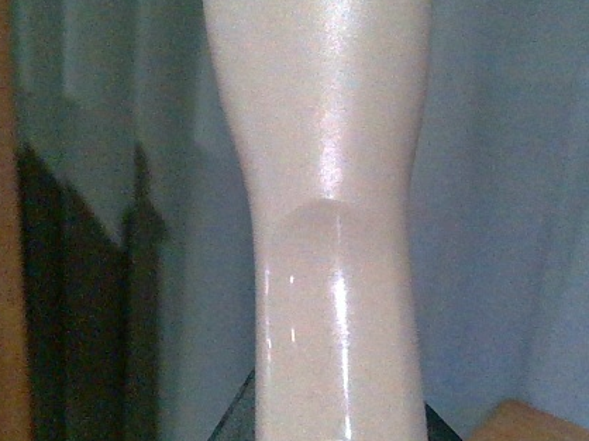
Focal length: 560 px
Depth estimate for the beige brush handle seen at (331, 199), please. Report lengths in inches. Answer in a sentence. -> I'd say 3.1in.
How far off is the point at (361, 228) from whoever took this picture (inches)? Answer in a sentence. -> It's roughly 3.1in from the lens.
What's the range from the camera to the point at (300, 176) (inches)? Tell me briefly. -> Approximately 3.2in.
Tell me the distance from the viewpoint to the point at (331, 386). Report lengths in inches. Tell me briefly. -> Depth: 2.7in.
